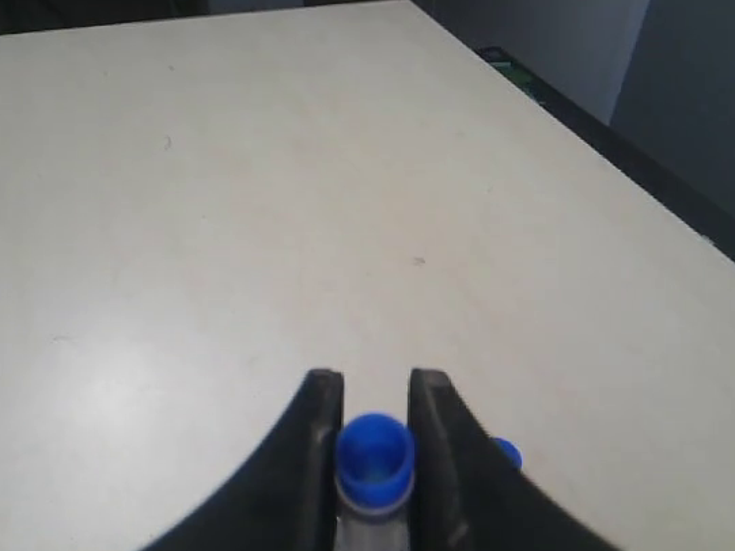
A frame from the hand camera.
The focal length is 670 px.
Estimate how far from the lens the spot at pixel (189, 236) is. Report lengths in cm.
I'd say 42.0 cm.

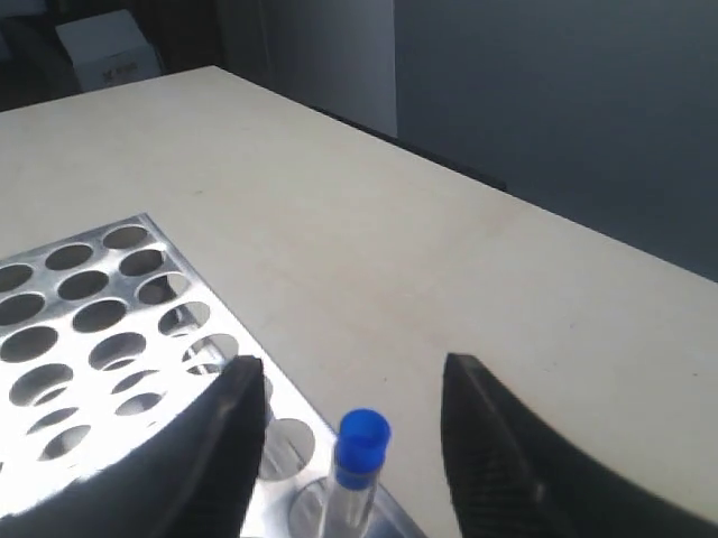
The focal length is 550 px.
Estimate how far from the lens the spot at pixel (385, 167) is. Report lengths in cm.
I'd say 52.1 cm.

